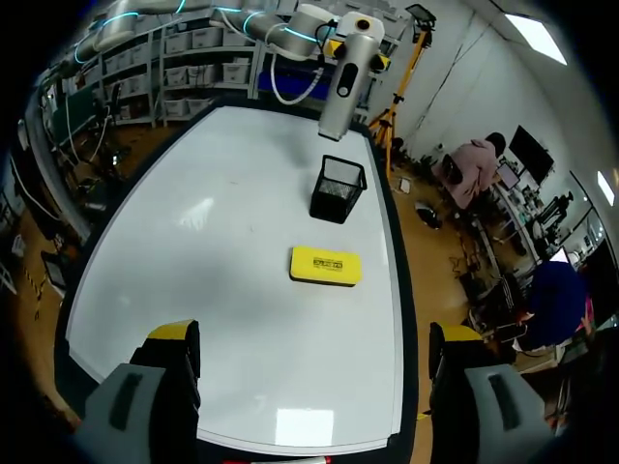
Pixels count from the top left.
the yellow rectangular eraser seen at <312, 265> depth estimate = 29.8 centimetres
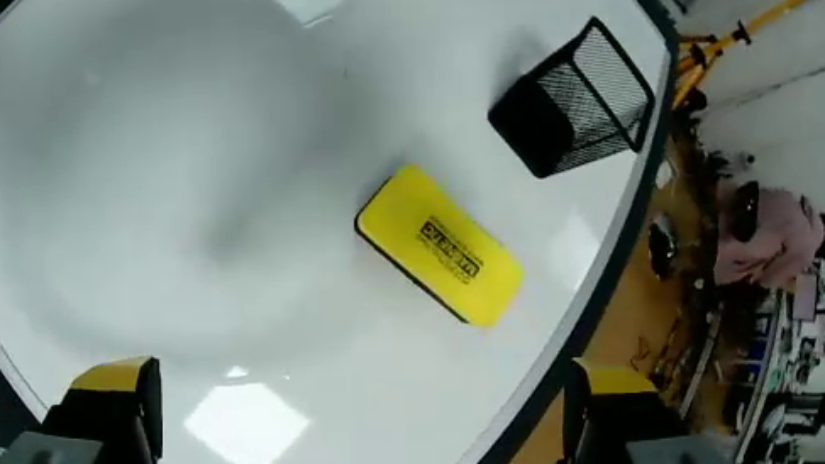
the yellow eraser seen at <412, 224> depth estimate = 20.2 centimetres
